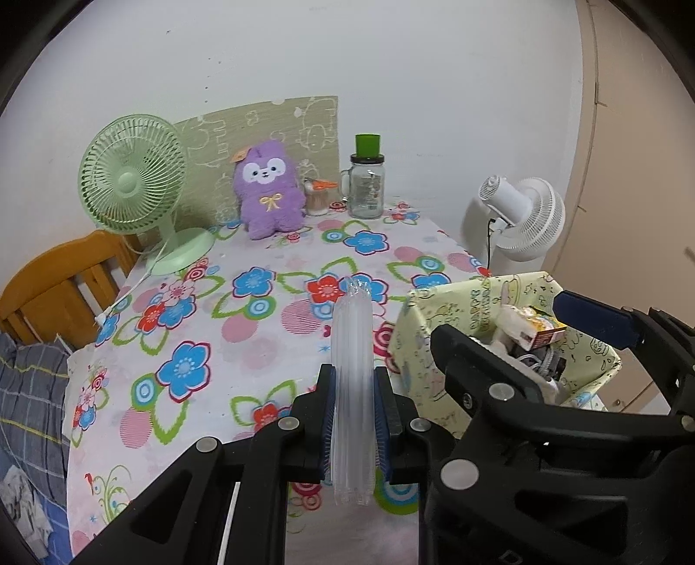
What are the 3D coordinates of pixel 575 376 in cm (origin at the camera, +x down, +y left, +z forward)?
(8.1, -25.3, 21.3)

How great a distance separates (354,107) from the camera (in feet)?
1.710

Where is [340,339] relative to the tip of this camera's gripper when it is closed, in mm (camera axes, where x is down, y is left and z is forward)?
(-17, 5, 0)

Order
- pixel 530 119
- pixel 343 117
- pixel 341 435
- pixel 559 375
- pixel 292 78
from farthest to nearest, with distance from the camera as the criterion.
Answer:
1. pixel 530 119
2. pixel 343 117
3. pixel 292 78
4. pixel 559 375
5. pixel 341 435

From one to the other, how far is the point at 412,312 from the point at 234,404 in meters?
0.207

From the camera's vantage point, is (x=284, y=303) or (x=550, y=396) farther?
(x=284, y=303)

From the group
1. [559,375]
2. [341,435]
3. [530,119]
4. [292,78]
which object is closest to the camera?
[341,435]

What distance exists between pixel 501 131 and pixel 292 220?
745mm

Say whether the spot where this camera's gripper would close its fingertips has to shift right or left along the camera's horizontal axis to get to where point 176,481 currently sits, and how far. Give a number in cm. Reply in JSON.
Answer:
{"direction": "left", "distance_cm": 4.4}

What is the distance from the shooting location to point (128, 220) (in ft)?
1.060

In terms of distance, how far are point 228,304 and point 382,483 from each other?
31.7cm

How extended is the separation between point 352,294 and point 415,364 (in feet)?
0.354

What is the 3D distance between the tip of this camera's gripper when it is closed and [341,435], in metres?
0.034

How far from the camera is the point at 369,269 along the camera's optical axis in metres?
0.432

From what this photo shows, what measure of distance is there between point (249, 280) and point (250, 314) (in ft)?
0.276

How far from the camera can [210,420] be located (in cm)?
23.9

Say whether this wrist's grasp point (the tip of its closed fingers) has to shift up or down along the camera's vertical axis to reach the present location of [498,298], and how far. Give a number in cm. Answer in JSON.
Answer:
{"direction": "up", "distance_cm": 4.0}

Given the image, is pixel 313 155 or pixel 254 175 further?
pixel 313 155

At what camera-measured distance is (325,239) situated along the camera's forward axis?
51.0 cm

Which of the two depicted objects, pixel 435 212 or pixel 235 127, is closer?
pixel 235 127

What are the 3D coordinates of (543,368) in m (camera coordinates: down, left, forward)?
(0.062, -0.186, 0.204)

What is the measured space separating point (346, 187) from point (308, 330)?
1.524 feet

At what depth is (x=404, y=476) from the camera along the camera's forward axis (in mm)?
61

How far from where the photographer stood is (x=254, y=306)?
1.217 feet

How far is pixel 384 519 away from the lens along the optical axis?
0.560ft

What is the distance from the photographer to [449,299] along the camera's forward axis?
0.243 m

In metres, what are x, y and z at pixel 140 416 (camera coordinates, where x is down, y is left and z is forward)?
(0.136, 0.254, 0.228)
